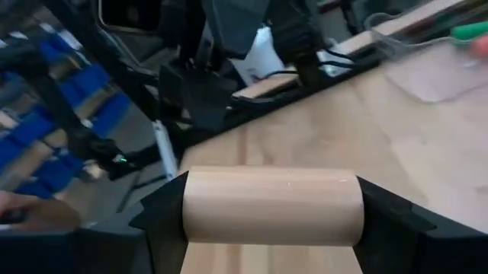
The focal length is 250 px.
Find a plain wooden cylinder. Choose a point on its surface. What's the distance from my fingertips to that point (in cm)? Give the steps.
Where the fingertips would meet: at (269, 181), depth ≈ 10.9 cm
Plain wooden cylinder: at (253, 205), depth ≈ 8.8 cm
Ahead = object depth - fingertip depth = 8.8 - 10.9 = -2.1 cm
Right of the fingertips ≈ -0.8 cm
Down from the fingertips ≈ 0.5 cm
Total distance = sqrt(ahead^2 + right^2 + down^2) = sqrt((-2.1)^2 + (-0.8)^2 + 0.5^2) = 2.3 cm
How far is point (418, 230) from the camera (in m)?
0.063
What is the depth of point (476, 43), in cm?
39.5
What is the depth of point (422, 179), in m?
0.293
